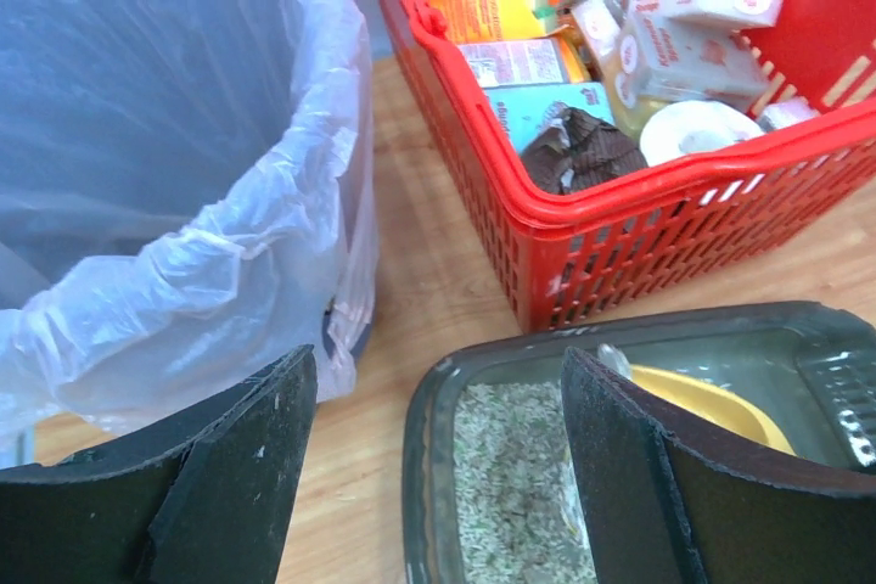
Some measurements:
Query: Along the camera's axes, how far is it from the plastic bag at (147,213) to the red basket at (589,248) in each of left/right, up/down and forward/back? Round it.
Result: 0.30 m to the right, 0.04 m down, 0.09 m back.
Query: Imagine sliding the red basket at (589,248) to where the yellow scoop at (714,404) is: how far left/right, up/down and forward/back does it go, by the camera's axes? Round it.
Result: 0.07 m to the right, 0.09 m down, 0.00 m back.
